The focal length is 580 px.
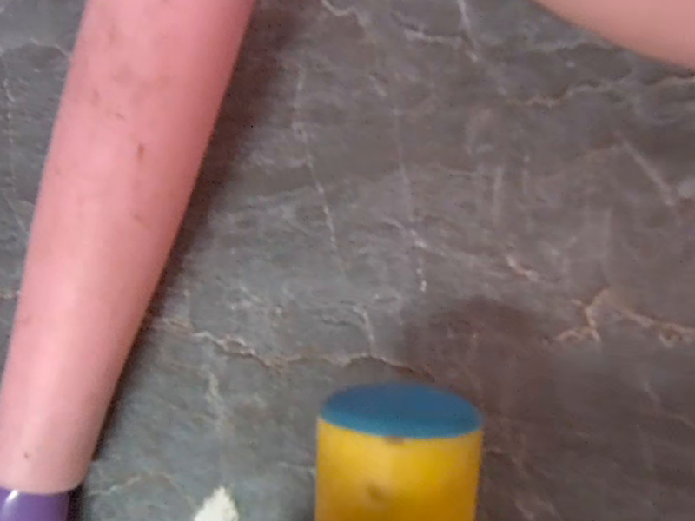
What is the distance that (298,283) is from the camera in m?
0.120

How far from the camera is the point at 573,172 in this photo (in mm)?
114

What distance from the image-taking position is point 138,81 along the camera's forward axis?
0.101 m

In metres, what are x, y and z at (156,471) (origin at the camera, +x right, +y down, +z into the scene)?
(-0.038, 0.040, 0.118)

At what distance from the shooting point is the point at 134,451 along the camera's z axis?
0.120 meters

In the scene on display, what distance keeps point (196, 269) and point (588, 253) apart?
7.9 cm

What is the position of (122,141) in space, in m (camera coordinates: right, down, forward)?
(-0.036, -0.017, 0.102)

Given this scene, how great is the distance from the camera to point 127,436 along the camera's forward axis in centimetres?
12.0

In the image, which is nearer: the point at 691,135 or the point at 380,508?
the point at 380,508

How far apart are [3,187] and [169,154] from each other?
0.052 meters

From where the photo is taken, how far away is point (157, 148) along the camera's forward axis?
10.3 centimetres

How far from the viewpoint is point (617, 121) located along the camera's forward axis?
4.51 inches

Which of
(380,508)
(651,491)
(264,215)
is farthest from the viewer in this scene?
(264,215)

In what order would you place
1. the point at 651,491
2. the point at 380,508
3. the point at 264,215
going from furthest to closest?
the point at 264,215, the point at 651,491, the point at 380,508

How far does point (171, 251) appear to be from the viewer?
126 mm

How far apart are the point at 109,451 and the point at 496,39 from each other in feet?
0.363

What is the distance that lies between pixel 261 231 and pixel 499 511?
0.070 m

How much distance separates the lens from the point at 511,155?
11.7cm

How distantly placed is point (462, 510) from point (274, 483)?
0.147 feet

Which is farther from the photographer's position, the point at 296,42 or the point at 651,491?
the point at 296,42

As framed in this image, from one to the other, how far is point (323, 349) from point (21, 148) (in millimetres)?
78

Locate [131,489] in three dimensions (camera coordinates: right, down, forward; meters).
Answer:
(-0.043, 0.043, 0.119)

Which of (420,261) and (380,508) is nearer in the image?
(380,508)
